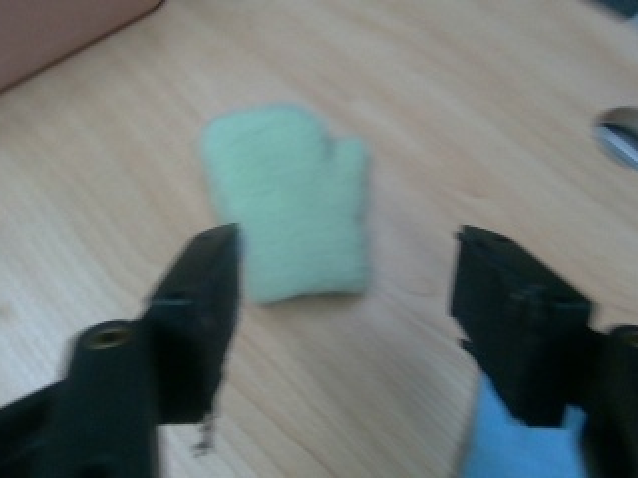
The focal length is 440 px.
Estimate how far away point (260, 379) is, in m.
0.203
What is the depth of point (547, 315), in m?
0.069
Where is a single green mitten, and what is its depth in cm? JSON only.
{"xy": [290, 206], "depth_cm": 21.8}
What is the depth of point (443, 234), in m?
0.235
